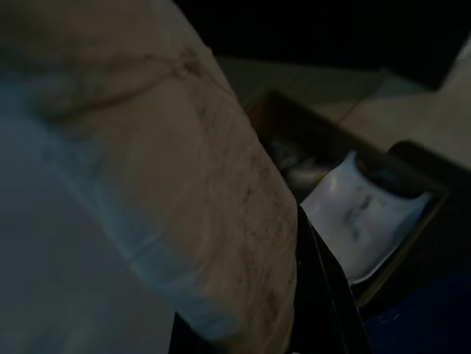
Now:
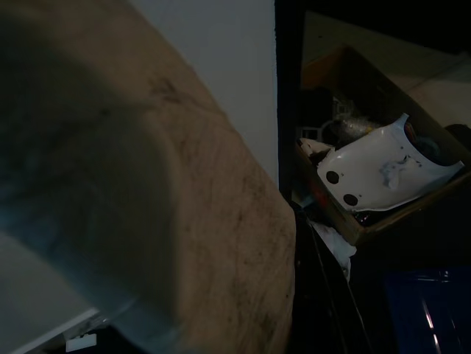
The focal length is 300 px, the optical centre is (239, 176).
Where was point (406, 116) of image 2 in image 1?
[354, 152]
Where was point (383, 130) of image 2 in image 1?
[334, 172]
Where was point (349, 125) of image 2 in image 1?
[298, 174]
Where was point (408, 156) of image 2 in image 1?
[368, 197]
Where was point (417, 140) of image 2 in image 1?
[373, 175]
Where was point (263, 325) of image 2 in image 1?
moved
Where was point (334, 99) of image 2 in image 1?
[274, 144]
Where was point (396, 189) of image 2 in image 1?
[369, 240]
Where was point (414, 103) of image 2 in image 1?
[357, 137]
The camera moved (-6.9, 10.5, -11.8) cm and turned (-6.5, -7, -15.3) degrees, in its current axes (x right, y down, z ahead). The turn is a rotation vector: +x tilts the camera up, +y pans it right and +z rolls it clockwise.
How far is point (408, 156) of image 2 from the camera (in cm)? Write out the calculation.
Same point in image 1: (368, 197)
Lens distortion: small
With the camera's turn undone = (368, 197) rotated by (6.5, 7, 15.3) degrees = (406, 204)
Disparity in y = 204 − 156 = 48 px
Pixels from centre = 204 − 176 = 28 px
Depth = (focal length × move down − pixels from centre × move ahead) ÷ disparity = (300 × 10.5 − 28 × (-11.8)) ÷ 48 = (3150 − (-330.4)) ÷ 48 = 3480.4 ÷ 48 = 72.5 cm
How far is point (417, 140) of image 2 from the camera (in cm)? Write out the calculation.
Same point in image 1: (373, 175)
Lens distortion: small
With the camera's turn undone = (373, 175) rotated by (6.5, 7, 15.3) degrees = (419, 183)
Disparity in y = 183 − 140 = 43 px
Pixels from centre = 183 − 176 = 7 px
Depth = (focal length × move down − pixels from centre × move ahead) ÷ disparity = (300 × 10.5 − 7 × (-11.8)) ÷ 43 = (3150 − (-82.6)) ÷ 43 = 3232.6 ÷ 43 = 75.2 cm
